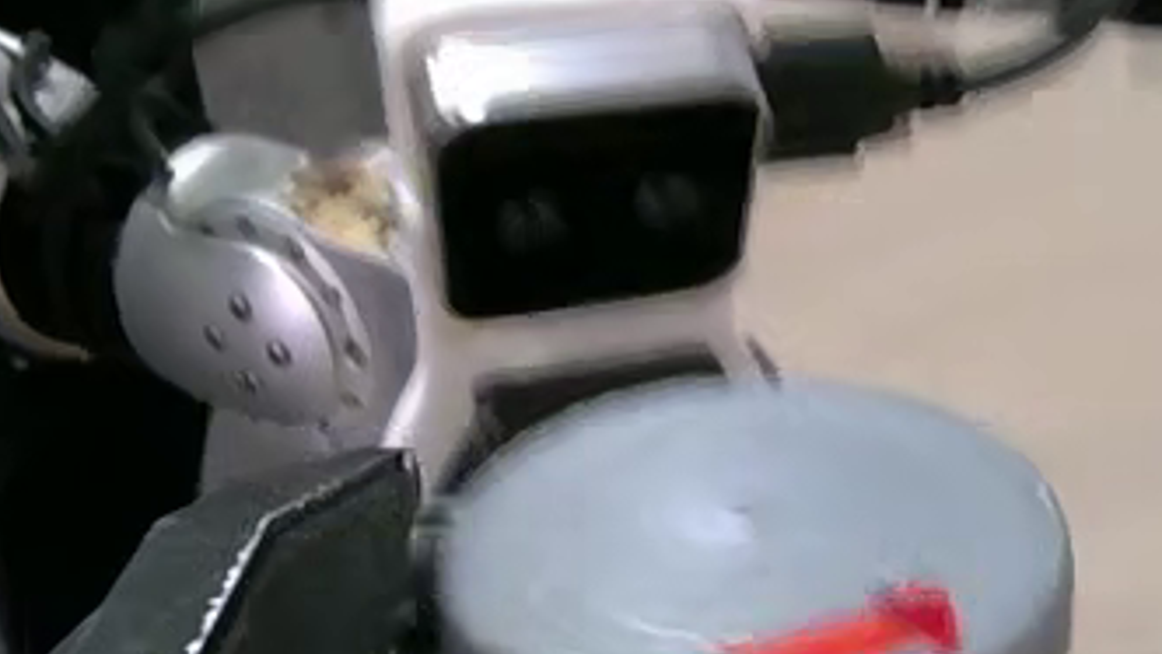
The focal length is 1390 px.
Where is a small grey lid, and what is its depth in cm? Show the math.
Pixel: (708, 582)
Edge pixels: (442, 605), (1069, 605)
Size in the image = 1069 - 442 = 627 px
Physical size ≈ 4.7 cm
Depth = focal length * physical size / size in the image = 1390 * 4.7 / 627 = 10.4 cm
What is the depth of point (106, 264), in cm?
30.9
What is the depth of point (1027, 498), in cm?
11.1
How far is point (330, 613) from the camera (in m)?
0.082
